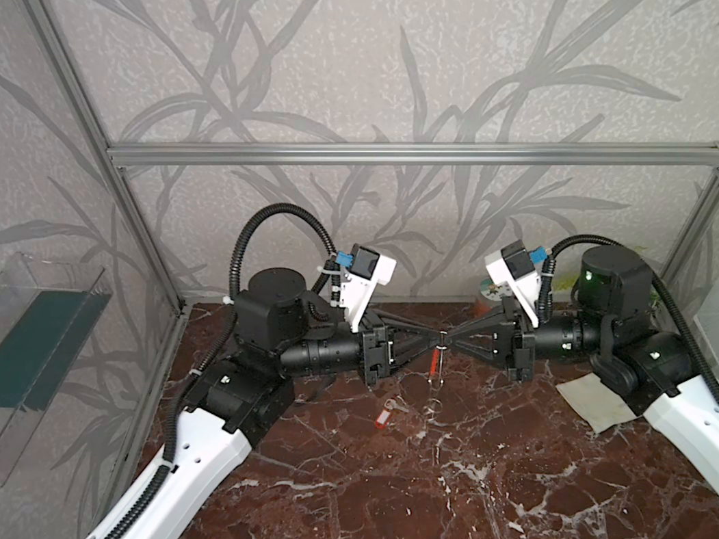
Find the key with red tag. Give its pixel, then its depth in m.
(390, 405), 1.050 m
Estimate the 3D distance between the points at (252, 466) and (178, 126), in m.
0.658
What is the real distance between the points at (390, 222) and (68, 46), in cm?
64.5
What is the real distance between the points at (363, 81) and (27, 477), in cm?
85.7
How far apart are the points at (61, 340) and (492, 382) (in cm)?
78.4
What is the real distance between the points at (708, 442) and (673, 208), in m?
0.804
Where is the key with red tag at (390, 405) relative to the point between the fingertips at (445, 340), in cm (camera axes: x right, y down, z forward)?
-7.1, 13.3, 43.8
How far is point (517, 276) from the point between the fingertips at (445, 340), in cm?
11.7
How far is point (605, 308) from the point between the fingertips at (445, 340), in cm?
18.2
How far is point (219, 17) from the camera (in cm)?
81.4
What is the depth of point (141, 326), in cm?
113.6
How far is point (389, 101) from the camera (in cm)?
92.0
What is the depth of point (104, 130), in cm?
93.1
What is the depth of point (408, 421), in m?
1.026
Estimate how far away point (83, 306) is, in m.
0.722
